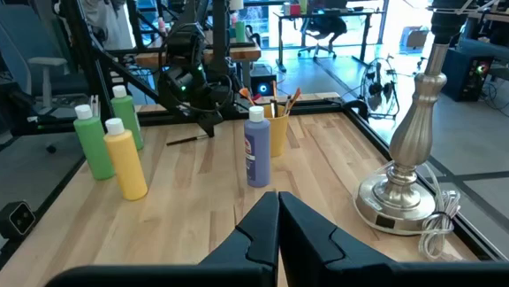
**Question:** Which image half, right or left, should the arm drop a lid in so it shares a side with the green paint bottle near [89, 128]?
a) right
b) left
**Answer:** b

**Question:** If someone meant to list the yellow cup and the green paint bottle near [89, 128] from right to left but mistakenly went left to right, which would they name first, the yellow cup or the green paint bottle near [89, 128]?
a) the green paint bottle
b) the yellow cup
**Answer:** a

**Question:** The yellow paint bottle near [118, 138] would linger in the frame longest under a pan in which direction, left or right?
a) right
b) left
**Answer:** b

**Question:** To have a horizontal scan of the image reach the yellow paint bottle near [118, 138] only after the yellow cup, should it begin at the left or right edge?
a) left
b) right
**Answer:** b

